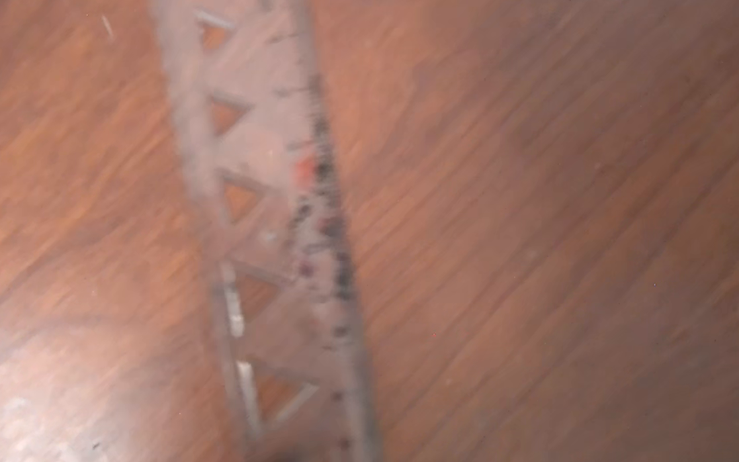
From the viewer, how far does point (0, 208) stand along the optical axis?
0.237 ft

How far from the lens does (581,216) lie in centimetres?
10.6

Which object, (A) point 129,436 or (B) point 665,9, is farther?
(B) point 665,9

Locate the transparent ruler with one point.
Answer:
(272,188)

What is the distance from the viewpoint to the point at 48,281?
75mm

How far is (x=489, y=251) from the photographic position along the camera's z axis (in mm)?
100

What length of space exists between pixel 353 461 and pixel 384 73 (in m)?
0.075

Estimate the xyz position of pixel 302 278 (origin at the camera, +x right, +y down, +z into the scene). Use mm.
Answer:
(-14, 9, 89)

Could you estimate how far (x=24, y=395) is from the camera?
0.242 feet

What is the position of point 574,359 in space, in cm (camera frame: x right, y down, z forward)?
(4.3, 2.7, 10.7)

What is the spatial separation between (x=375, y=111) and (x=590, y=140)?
0.149 feet

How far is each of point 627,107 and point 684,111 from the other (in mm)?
13

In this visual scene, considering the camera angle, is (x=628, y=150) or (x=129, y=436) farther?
(x=628, y=150)

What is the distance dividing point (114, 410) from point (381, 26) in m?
0.089

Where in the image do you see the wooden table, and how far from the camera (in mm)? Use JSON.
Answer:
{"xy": [616, 225], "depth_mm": 108}

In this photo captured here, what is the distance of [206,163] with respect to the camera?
0.083 m

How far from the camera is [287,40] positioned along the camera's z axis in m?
0.087

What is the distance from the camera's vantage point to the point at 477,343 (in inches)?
3.95
